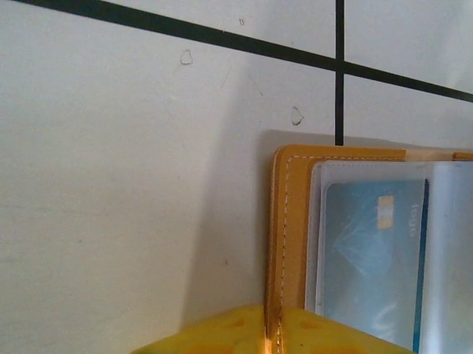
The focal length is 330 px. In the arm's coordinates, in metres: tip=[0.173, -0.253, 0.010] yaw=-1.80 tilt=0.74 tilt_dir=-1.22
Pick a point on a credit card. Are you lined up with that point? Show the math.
Credit card: pixel (372, 259)
Going straight down, the gripper lands at: (264, 318)
Error right in the image ≈ 0.033 m
Error up in the image ≈ 0.015 m
Image right, in the arm's axes = (cos(yaw), sin(yaw)) = (cos(-1.80), sin(-1.80)) = (-0.227, -0.974)
Image up, in the arm's axes = (-sin(yaw), cos(yaw)) = (0.974, -0.227)
Move = error right × image right + error up × image up = 0.033 × (-0.227, -0.974) + 0.015 × (0.974, -0.227) = (0.007, -0.036) m
New position = tip + move = (0.173, -0.253) + (0.007, -0.036) = (0.180, -0.289) m
Length of the move = √(0.007² + (-0.036)²) = 0.037 m
Lined up (within 0.02 m)? 0.037 ≥ 0.02, so no
